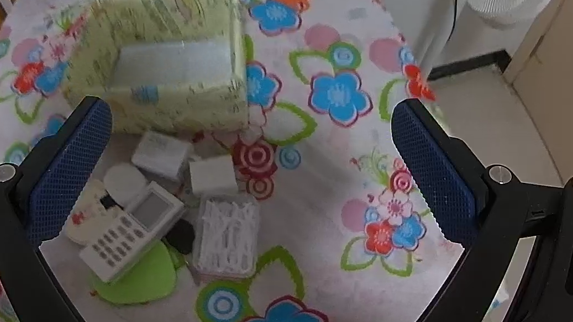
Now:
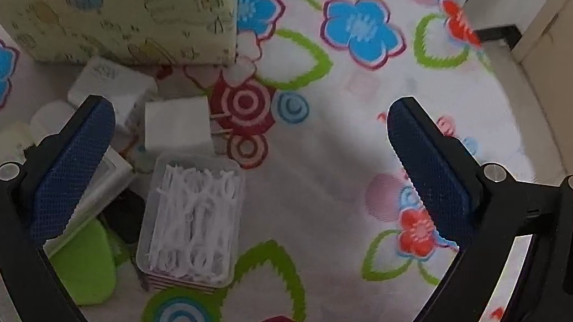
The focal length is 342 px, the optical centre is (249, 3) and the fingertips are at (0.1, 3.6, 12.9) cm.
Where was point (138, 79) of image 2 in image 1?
[181, 144]
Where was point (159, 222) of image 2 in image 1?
[205, 238]
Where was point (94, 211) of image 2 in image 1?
[159, 235]
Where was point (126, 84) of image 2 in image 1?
[173, 149]
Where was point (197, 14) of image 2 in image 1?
[222, 103]
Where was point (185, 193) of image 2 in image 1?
[221, 218]
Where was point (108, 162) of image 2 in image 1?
[166, 200]
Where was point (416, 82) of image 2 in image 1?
[379, 135]
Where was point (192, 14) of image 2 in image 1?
[218, 103]
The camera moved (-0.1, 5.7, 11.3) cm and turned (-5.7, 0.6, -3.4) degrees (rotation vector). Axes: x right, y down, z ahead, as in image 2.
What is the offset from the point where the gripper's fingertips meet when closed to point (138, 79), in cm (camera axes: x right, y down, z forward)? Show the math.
In image 1: (181, 144)
Lens distortion: large, but it has little effect on this depth
Without the rotation = (181, 144) rotated by (5.7, -0.6, 3.4) degrees = (173, 102)
Disparity in x = 173 - 138 = 35 px
Pixels from centre = 173 - 249 = -76 px
Depth = (focal length · move right - pixels from centre · move ahead) / disparity = (342 · (-0.1) - (-76) · 11.3) / 35 = (-34.2 - (-858.8)) / 35 = 824.6 / 35 = 23.6 cm
Right of the camera ≈ -8.1 cm
Down from the camera ≈ 5.5 cm
From the fingertips = (right, down, depth) - fingertips = (-8.1, 5.5, 23.6) - (0.1, 3.6, 12.9) = (-8.2, 1.9, 10.7) cm
Between the fingers? no
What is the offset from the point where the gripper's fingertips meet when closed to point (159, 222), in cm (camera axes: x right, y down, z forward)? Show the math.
In image 1: (205, 238)
Lens distortion: too large to triangulate
Depth ≈ 17.8 cm
Right of the camera ≈ -5.7 cm
Down from the camera ≈ 13.8 cm
From the fingertips = (right, down, depth) - fingertips = (-5.7, 13.8, 17.8) - (0.1, 3.6, 12.9) = (-5.8, 10.2, 4.9) cm
Between the fingers? no
